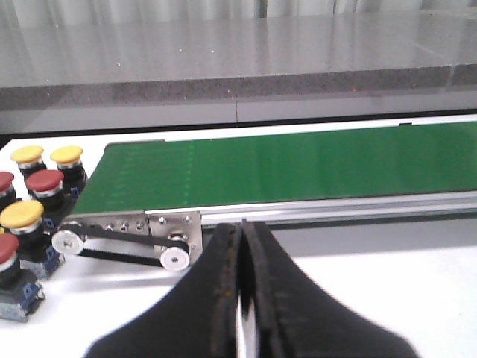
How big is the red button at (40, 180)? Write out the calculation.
Real span ≈ 3.7 cm
Endpoints: (26, 180), (61, 180)
Span in the image = 61 - 26 = 35 px
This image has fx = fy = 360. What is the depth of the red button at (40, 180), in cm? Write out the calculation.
Depth = focal length · real span / span in the image = 360 · 3.7 / 35 = 38.1 cm
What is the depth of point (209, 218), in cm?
36.1
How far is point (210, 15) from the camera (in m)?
1.183
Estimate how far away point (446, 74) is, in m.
0.629
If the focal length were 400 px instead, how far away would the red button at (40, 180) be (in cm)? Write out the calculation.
Depth = focal length · real span / span in the image = 400 · 3.7 / 35 = 42.3 cm
